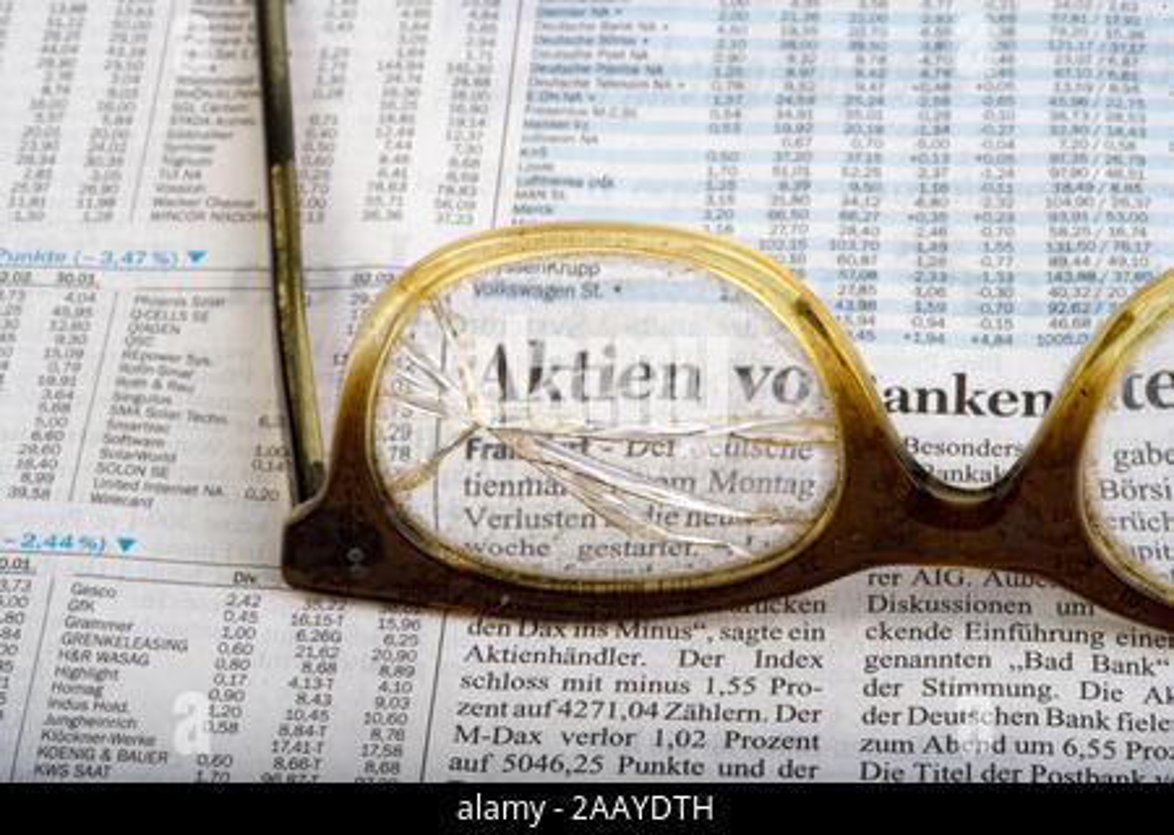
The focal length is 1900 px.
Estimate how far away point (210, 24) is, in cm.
24.0
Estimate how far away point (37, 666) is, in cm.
20.5
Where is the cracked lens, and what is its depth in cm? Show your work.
Pixel: (601, 418)
Edge pixels: (376, 403), (836, 439)
Size in pixels = sqrt((836 - 376)^2 + (439 - 403)^2) = 461 px
Actual size ≈ 4.9 cm
Distance = focal length * actual size / size in pixels = 1900 * 4.9 / 461 = 20.2 cm
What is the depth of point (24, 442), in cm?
21.7
